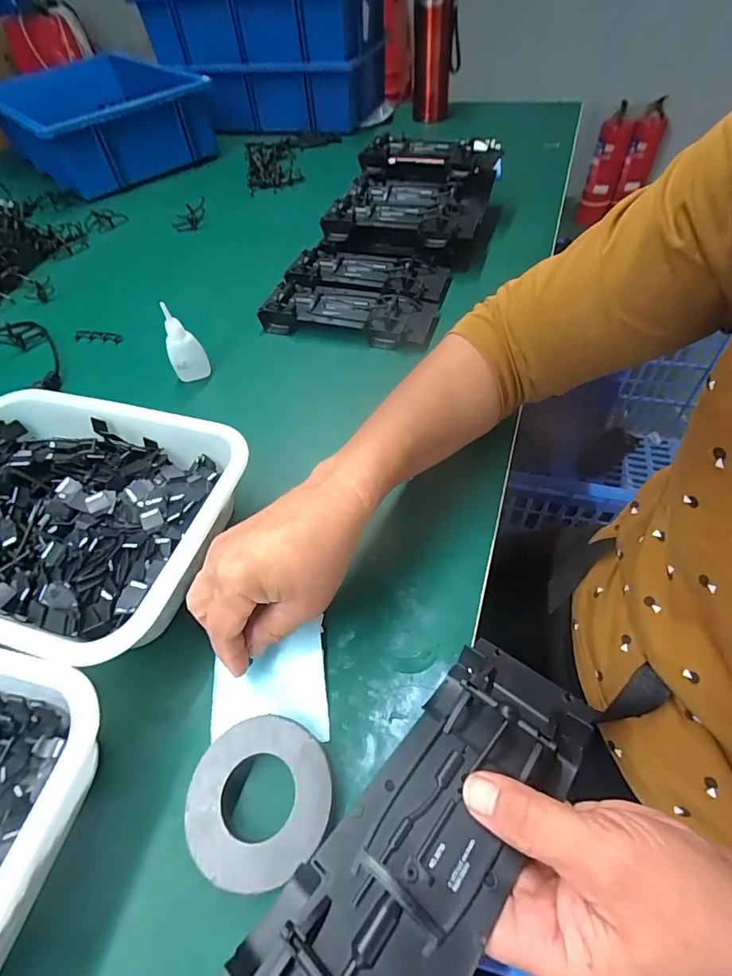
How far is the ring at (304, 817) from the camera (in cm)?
24.4
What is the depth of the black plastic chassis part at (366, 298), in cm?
54.8
